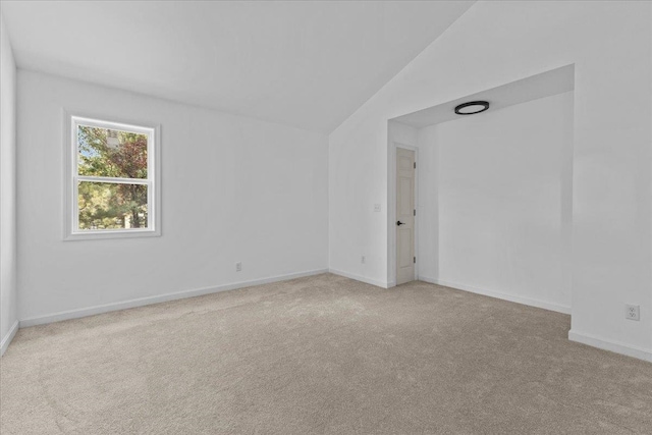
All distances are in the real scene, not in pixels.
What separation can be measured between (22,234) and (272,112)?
3.23 m

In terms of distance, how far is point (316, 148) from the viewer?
18.0ft

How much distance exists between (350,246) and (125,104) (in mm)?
3674

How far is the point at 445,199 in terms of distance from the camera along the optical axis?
465cm

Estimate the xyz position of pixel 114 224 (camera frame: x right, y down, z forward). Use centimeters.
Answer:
(-251, 8, 368)

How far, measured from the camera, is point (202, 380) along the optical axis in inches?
83.7

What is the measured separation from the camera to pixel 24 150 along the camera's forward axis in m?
3.07

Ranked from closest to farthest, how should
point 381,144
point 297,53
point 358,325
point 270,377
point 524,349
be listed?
point 270,377 < point 524,349 < point 358,325 < point 297,53 < point 381,144

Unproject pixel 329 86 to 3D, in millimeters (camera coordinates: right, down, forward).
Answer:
(51, -1864, 4391)

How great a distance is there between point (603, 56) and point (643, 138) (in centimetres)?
77

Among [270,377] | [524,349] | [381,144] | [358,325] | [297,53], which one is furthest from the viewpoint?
[381,144]

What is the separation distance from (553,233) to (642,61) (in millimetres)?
1840

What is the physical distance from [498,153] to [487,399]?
317 cm

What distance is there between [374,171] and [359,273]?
5.46 feet

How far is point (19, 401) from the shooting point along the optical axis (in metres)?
1.89

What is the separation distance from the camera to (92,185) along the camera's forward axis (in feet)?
11.6

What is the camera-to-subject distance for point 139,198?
3.85 m

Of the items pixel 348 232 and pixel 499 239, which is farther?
pixel 348 232

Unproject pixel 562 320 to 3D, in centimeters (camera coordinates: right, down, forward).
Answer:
(248, 108, 324)

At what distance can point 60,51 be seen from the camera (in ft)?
9.62

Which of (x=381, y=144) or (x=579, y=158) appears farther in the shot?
(x=381, y=144)

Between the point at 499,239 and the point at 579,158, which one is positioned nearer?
the point at 579,158

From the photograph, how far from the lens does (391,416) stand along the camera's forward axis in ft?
5.76
